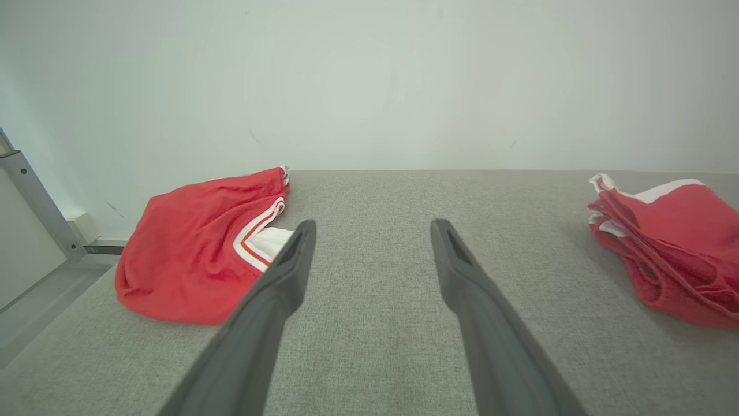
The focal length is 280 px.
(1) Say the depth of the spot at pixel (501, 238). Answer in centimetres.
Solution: 29.9 centimetres
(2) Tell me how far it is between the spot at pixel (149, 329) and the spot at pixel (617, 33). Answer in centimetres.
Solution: 85.1 centimetres
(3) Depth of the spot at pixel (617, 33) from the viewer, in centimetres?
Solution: 51.8 centimetres
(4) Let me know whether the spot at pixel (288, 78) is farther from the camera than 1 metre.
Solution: No
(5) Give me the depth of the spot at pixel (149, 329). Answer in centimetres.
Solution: 23.1 centimetres
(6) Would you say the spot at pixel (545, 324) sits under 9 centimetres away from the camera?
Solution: No
